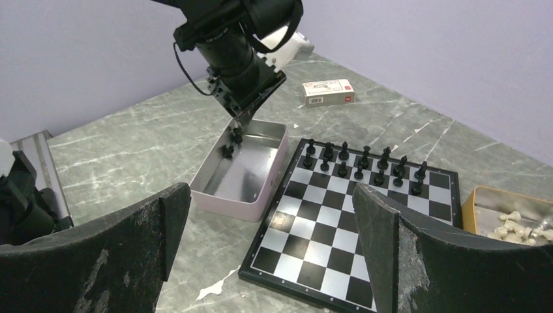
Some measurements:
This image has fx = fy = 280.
At its longest, the small white box at 327,92 measures roughly 113 mm.
The range from the camera to the board is 383 mm.
